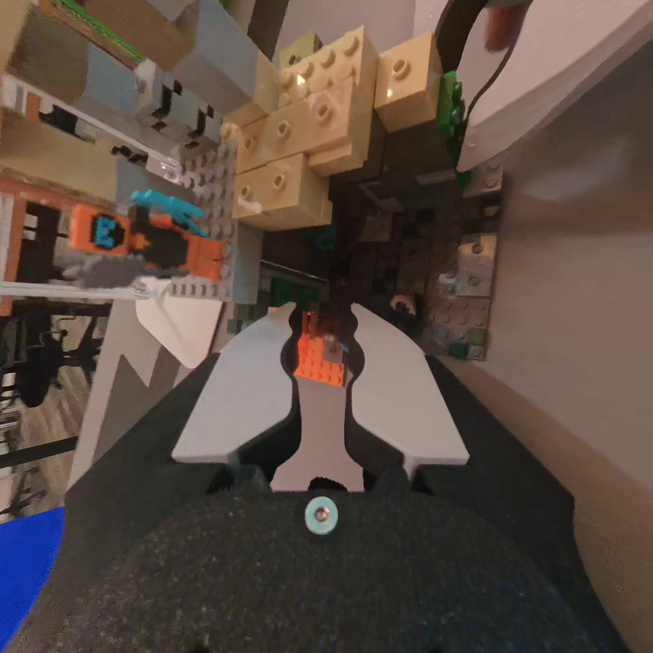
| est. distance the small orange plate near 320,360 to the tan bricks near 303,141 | 136 millimeters |
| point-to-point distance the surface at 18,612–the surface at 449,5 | 654 millimeters |
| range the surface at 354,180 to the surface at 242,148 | 43 millimeters |
